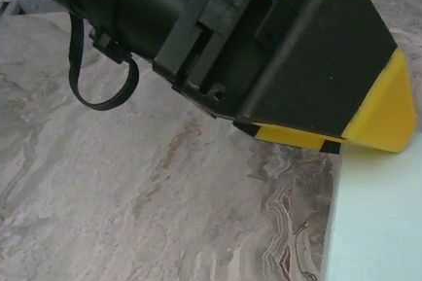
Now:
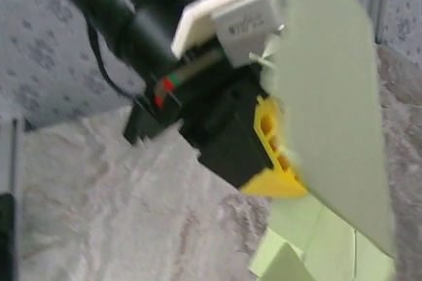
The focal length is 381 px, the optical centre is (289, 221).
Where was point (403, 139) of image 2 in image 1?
out of view
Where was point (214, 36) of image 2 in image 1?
out of view
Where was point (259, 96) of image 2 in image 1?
moved
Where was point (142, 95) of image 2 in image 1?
moved
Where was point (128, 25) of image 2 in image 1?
moved
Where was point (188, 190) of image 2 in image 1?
hidden
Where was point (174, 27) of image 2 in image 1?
out of view
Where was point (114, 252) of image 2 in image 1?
[68, 152]
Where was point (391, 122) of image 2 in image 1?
out of view
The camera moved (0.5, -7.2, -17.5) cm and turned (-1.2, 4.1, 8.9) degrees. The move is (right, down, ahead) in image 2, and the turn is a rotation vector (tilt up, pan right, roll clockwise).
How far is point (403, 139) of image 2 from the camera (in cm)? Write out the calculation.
In image 1: out of view, so can't triangulate
Depth ≈ 59.9 cm
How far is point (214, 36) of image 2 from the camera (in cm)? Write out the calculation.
In image 1: out of view, so can't triangulate
Depth ≈ 18.6 cm
